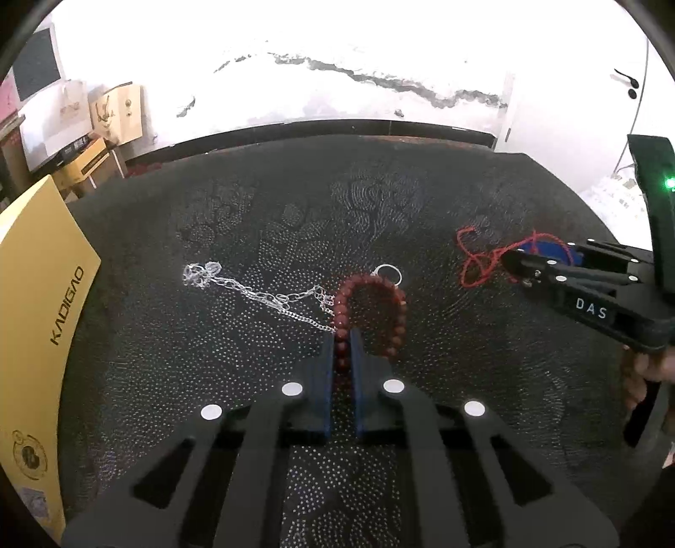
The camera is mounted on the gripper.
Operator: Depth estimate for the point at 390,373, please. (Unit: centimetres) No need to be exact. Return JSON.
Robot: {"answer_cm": 9}
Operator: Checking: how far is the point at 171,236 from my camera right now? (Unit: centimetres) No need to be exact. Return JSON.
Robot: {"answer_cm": 19}
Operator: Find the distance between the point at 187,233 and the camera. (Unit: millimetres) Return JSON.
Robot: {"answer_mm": 196}
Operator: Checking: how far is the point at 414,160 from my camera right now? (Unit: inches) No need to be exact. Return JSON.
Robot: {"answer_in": 11}
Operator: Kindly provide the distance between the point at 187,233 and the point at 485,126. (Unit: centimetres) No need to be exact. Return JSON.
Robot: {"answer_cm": 194}
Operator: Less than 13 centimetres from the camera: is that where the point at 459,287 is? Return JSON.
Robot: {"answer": false}
